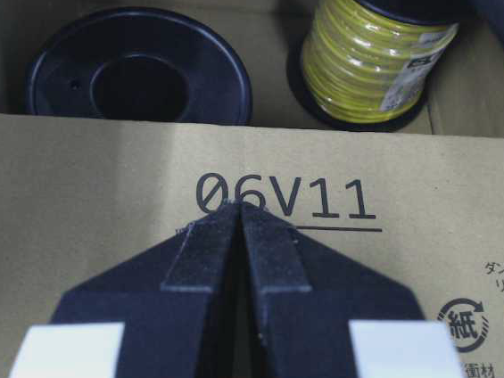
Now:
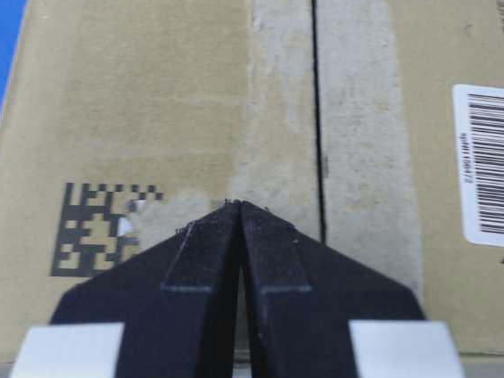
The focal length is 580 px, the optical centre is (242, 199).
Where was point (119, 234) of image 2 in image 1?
hidden
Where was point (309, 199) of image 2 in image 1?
hidden
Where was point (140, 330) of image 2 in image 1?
on the gripper
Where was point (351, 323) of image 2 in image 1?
on the gripper
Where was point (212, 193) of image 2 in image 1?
hidden
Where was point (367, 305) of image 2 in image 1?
on the gripper
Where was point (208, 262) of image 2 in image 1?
on the gripper
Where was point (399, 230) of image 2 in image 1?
hidden
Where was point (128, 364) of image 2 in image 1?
on the gripper
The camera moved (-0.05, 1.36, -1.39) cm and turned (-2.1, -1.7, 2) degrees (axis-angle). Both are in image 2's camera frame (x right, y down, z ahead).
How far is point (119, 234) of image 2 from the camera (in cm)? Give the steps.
Match in image 1: hidden, so can't triangulate
Estimated depth ≈ 17.9 cm
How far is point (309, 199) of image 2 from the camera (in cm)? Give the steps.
Match in image 1: hidden, so can't triangulate
Estimated depth ≈ 18.7 cm
